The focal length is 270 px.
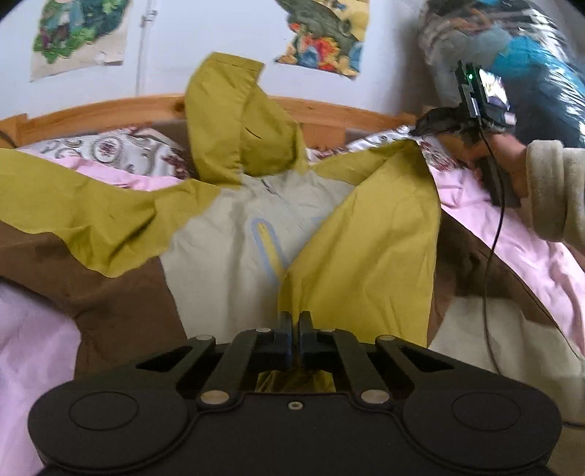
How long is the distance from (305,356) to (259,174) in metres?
0.404

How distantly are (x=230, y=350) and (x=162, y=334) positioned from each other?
0.158 meters

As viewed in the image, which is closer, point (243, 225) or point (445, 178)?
point (243, 225)

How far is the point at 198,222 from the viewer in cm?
33.8

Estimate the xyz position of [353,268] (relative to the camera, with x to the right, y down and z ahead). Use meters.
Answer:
(0.040, 0.010, 0.186)

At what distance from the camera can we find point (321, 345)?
0.102 meters

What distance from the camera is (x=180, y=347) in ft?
0.277

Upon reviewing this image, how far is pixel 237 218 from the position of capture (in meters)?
0.352

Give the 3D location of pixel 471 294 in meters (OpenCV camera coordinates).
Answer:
(0.239, 0.054, 0.311)

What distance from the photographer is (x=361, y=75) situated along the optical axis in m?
0.606

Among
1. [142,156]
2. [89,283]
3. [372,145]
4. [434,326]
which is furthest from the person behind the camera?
[372,145]

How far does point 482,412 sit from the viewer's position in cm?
4.5

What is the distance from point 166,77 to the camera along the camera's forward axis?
446mm

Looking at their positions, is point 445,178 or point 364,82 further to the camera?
point 364,82

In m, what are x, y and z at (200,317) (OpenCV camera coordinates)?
(-0.085, 0.057, 0.233)

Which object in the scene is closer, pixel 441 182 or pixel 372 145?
pixel 441 182

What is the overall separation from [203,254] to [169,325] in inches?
3.86

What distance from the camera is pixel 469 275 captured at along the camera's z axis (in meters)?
0.338

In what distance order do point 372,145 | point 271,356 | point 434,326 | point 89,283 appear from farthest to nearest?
point 372,145, point 434,326, point 89,283, point 271,356

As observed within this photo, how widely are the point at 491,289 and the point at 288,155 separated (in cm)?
39.2

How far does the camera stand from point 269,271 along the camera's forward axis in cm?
29.4

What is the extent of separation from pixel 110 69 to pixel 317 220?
21.38 inches

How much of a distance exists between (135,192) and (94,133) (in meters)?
0.256
